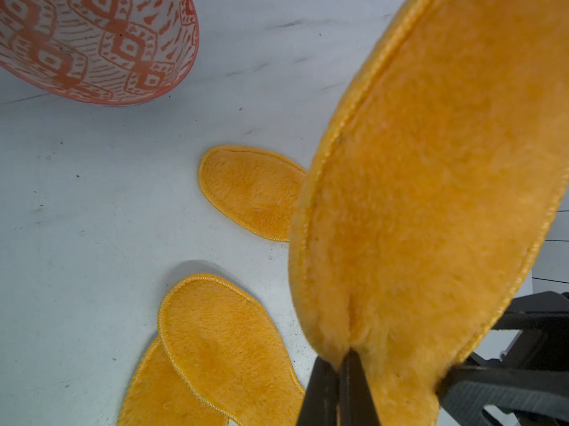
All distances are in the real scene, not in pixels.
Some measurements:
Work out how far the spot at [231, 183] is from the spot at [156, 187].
2.3 in.
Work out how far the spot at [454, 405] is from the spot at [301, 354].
8.2 in.
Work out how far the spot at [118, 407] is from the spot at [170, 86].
8.9 in.
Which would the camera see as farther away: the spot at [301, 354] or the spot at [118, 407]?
The spot at [301, 354].
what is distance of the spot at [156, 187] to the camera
9.5 in.
